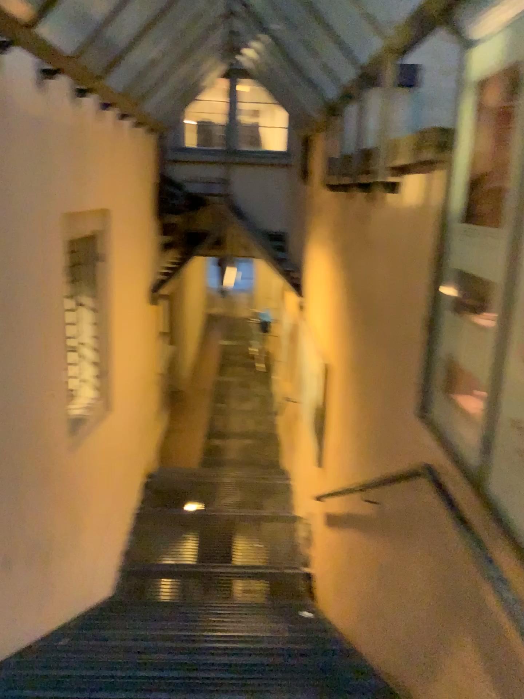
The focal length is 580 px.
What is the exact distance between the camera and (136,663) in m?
2.60

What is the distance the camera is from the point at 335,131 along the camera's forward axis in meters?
4.63

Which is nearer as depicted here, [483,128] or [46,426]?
[483,128]

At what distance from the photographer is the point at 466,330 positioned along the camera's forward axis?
1.73 meters

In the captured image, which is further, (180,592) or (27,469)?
(180,592)

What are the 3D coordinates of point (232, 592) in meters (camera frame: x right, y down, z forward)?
(-0.23, 1.96, 4.54)

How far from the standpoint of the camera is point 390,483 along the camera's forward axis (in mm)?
2441

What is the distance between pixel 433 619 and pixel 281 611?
2.31m

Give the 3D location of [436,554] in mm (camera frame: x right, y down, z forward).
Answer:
(578, 699, 1911)

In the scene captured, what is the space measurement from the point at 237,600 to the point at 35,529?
5.49 ft

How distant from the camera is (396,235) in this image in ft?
7.82

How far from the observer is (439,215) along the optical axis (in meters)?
1.98

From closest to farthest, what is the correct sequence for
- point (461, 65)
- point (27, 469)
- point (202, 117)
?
point (461, 65)
point (27, 469)
point (202, 117)

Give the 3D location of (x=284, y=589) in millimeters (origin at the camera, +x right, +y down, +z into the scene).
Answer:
(186, 2012, 4715)

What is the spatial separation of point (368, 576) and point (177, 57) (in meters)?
3.52

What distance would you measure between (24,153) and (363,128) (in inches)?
99.8

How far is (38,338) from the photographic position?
328 cm

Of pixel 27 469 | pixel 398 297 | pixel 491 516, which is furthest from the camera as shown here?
pixel 27 469

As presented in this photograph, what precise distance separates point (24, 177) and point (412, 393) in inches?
89.1

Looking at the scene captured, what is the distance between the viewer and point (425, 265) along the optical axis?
2094 millimetres

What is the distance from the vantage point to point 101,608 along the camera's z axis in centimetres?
388

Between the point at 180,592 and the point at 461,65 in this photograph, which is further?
the point at 180,592

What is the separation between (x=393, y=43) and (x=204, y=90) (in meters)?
2.19
